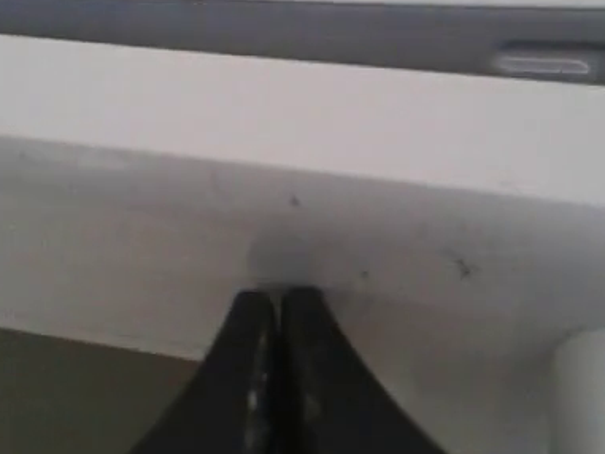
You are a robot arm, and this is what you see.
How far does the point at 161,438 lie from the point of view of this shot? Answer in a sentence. In this image, the depth of the point at 161,438 is roughly 7.9 centimeters.
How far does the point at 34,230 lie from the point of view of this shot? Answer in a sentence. In this image, the depth of the point at 34,230 is roughly 12.3 centimeters.
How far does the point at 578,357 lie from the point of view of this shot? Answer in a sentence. In this image, the depth of the point at 578,357 is roughly 10.8 centimeters.
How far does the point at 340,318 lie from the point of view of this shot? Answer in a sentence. In this image, the depth of the point at 340,318 is roughly 12.1 centimeters.
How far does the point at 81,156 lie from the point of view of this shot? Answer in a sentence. In this image, the depth of the point at 81,156 is roughly 10.9 centimeters.
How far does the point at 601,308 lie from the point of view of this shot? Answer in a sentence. In this image, the depth of the point at 601,308 is roughly 10.8 centimeters.
